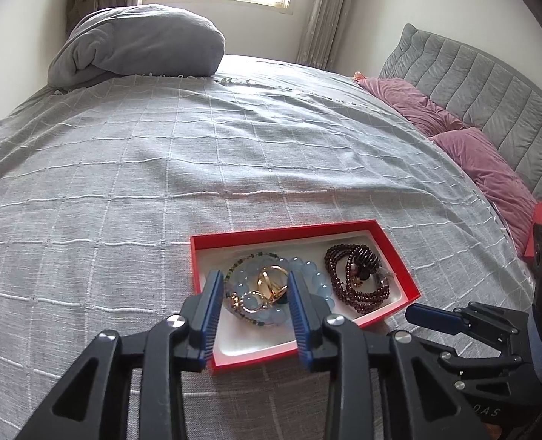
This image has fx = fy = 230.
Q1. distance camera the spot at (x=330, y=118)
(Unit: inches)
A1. Approximately 22.5 in.

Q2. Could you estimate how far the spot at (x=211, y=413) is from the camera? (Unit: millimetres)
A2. Approximately 121 mm.

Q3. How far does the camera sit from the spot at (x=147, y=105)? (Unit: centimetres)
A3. Approximately 41.2 cm.

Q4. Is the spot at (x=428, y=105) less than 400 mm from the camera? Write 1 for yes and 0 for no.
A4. 0

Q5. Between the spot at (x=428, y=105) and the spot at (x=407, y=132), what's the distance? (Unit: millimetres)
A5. Approximately 654 mm.

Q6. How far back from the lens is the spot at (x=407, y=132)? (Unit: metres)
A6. Approximately 0.651 m.

